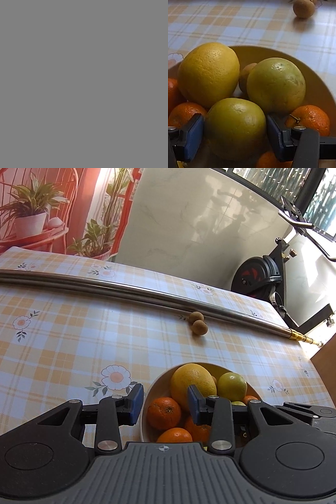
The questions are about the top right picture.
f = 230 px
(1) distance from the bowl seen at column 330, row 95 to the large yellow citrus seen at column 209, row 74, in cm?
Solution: Estimated: 10 cm.
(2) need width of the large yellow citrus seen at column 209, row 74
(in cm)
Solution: Maybe 5 cm.
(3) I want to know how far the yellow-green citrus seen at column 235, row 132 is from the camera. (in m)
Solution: The yellow-green citrus seen at column 235, row 132 sits about 0.12 m away.
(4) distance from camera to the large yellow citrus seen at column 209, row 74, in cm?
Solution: Close to 18 cm.
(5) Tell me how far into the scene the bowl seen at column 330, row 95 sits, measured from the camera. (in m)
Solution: Roughly 0.16 m from the viewpoint.
